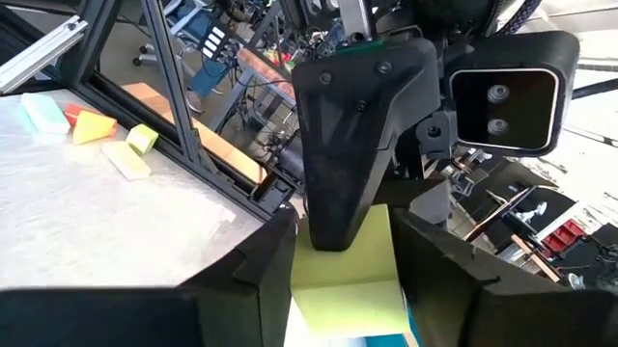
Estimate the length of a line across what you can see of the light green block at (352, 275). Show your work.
Physical size ≈ 3.1 cm
Opposite edges: (290, 287), (396, 268)
Apparent size = sqrt((396 - 290)^2 + (287 - 268)^2) = 108 px
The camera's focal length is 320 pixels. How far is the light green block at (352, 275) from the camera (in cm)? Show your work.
Distance = focal length * physical size / apparent size = 320 * 3.1 / 108 = 9.2 cm
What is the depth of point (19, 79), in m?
0.393
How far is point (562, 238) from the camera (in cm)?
304.9
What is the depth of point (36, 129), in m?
0.382
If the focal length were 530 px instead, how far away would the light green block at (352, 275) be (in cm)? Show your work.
Distance = focal length * physical size / apparent size = 530 * 3.1 / 108 = 15.2 cm
